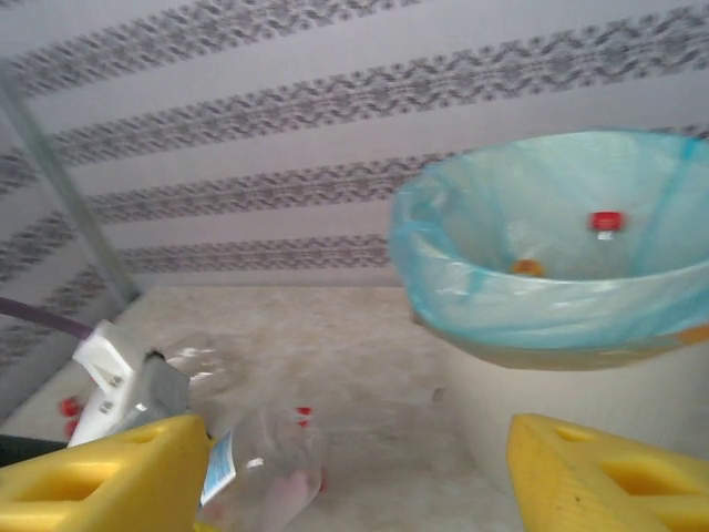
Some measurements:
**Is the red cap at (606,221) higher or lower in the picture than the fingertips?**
higher

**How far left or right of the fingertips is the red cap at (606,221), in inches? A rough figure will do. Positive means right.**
10

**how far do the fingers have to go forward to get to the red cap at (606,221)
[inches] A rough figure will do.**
14

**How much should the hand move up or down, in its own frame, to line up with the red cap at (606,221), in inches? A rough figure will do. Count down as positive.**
3

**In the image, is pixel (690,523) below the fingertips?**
yes

